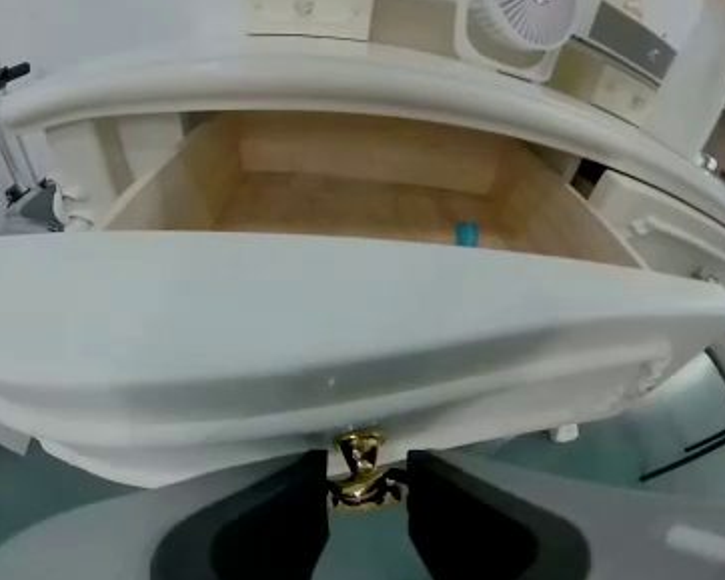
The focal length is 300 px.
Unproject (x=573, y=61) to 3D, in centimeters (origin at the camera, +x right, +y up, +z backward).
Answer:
(32.9, 36.8, -35.5)

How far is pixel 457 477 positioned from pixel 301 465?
44 mm

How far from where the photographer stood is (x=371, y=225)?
272 mm

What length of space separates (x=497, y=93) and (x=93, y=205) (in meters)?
0.33

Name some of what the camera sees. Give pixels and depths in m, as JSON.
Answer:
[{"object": "white desk", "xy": [187, 87], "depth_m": 0.141}, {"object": "small gold-coloured metal knob", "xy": [361, 461], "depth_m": 0.092}]

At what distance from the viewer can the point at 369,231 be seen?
0.876 feet

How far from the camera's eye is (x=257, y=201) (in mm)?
274

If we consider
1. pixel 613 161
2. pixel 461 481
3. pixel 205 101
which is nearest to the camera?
pixel 461 481

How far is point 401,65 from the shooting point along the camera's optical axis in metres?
0.15

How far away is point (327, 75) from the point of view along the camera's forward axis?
14.9cm

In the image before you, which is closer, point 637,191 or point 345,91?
point 345,91

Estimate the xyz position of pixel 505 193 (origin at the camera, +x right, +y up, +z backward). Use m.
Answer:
(0.154, 0.106, -0.301)

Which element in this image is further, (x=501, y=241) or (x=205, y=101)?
(x=501, y=241)

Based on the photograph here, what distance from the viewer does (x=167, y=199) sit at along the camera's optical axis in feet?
0.58

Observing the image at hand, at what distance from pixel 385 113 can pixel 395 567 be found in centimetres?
74.8

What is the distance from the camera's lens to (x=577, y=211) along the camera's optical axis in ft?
0.68

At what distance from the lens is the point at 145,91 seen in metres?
0.14

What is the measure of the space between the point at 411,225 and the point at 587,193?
6.53 inches
